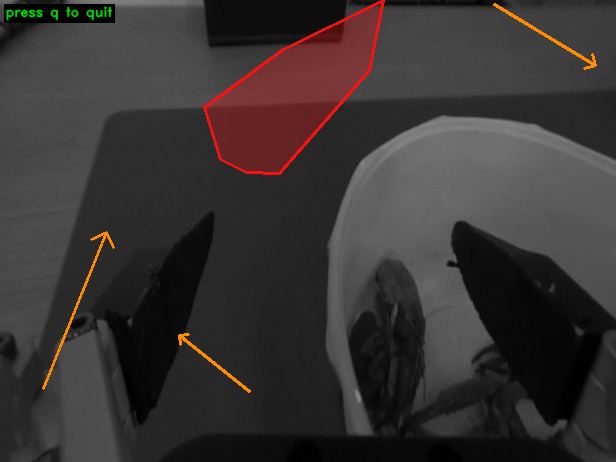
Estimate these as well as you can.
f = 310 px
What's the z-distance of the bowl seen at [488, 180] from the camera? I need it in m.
About 0.224 m from the camera.
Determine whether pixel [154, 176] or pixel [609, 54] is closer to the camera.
Pixel [154, 176], by the look of it.
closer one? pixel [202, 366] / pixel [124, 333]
The nearer one is pixel [124, 333].
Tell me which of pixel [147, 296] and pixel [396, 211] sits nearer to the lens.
It looks like pixel [147, 296] is nearer.
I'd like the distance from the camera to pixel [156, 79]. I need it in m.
Looks like 0.420 m.
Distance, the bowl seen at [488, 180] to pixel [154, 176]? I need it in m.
My estimate is 0.302 m.
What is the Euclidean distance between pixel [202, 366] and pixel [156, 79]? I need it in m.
Around 0.330 m.
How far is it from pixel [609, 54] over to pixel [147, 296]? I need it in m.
They're about 0.869 m apart.
